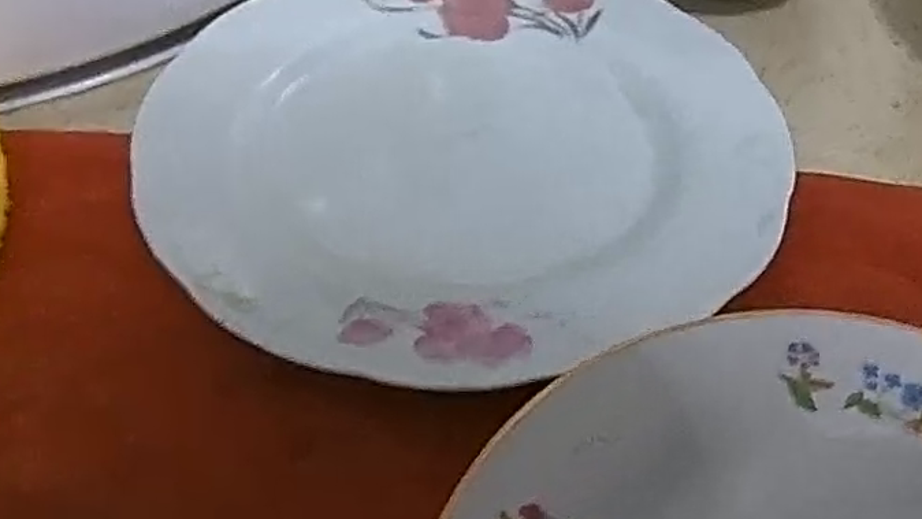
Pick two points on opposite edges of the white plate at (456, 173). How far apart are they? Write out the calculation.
Physical span ≈ 17.3 cm
Edges: (132, 172), (794, 172)
Span in pixels = 794 - 132 = 662 px
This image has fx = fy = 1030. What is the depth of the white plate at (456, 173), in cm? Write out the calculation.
Distance from the camera = focal length * physical span / span in pixels = 1030 * 17.3 / 662 = 26.9 cm
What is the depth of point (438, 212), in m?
0.26
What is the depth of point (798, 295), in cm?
25.3
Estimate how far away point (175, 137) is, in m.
0.25
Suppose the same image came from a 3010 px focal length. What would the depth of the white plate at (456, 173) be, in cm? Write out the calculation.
Distance from the camera = focal length * physical span / span in pixels = 3010 * 17.3 / 662 = 78.7 cm
